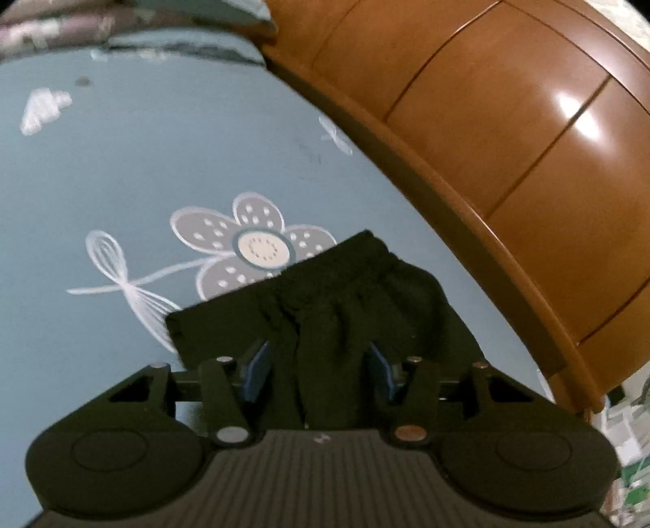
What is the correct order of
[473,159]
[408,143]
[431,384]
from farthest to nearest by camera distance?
[408,143], [473,159], [431,384]

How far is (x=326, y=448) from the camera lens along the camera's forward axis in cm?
5.6

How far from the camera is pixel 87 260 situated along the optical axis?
6.60 inches

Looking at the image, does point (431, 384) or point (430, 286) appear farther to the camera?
point (430, 286)

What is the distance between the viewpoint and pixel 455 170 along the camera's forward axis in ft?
1.409

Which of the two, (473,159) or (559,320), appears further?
(473,159)

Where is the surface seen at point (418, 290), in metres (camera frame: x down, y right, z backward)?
(0.013, 0.075, -0.226)

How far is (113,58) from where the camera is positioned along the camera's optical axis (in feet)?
1.222

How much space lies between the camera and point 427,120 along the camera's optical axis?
44.2 centimetres

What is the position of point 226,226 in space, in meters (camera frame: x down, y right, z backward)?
(-0.041, -0.084, -0.256)

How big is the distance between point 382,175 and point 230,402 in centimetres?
48.4

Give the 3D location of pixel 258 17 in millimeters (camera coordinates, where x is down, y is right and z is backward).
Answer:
(-654, -162, -554)

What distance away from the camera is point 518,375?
0.325 m

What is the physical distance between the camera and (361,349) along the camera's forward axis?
17.4 cm

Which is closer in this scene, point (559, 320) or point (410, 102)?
point (559, 320)

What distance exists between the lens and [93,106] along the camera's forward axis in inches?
10.40

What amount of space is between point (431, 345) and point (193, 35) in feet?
2.611

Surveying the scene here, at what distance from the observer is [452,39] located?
0.381 m

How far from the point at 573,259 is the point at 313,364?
407mm

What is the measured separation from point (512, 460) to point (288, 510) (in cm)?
4.6

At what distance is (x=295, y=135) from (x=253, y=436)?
0.459m

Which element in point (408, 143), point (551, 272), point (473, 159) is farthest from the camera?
point (408, 143)

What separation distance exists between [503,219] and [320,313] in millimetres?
361
